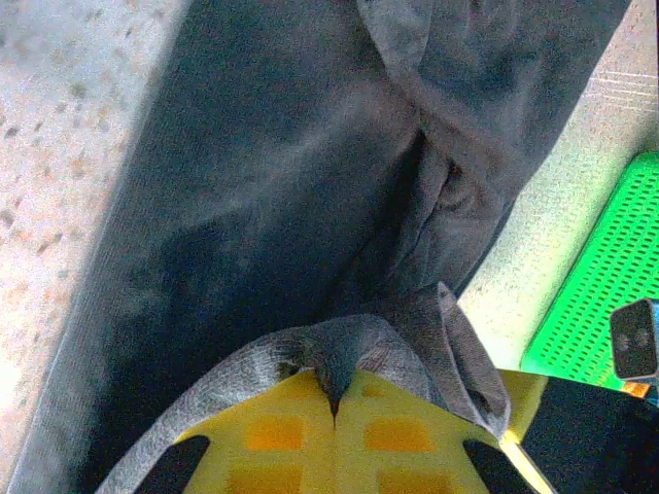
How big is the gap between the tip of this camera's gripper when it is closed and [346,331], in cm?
1.6

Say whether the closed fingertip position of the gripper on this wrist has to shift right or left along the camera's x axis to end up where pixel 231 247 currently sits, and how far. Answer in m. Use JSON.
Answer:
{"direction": "left", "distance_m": 0.038}

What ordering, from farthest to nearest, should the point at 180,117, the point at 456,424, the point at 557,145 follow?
the point at 557,145, the point at 180,117, the point at 456,424

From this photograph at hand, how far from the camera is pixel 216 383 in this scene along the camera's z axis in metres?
0.107

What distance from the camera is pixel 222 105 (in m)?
0.127

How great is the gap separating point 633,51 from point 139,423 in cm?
45.5

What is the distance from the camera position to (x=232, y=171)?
136mm

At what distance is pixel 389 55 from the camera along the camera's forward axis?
0.475ft

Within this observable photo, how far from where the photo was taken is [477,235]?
0.201 metres

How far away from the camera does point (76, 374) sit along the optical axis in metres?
0.128

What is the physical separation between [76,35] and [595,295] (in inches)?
20.00

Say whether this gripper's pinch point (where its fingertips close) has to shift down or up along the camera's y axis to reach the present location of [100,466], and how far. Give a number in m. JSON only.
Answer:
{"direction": "down", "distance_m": 0.045}

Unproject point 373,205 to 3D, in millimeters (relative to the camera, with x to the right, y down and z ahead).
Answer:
(20, -19, 186)

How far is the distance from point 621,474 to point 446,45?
0.197 m

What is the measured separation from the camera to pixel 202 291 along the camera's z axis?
0.483ft

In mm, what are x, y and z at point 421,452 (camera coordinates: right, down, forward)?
(14, 31, 60)

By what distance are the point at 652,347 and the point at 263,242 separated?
211 millimetres

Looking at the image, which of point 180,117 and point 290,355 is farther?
point 180,117

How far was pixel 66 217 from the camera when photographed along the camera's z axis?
11.1cm

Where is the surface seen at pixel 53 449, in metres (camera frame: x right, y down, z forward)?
(-0.091, 0.067, 0.131)

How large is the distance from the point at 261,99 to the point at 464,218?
11.1cm

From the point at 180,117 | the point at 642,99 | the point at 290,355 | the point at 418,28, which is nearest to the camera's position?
the point at 290,355

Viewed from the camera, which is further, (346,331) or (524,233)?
(524,233)

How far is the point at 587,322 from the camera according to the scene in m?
0.441

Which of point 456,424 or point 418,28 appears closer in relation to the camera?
point 456,424

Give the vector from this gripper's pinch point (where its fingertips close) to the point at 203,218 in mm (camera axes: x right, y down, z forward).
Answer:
(-44, -44, 44)

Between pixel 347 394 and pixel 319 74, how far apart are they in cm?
11.2
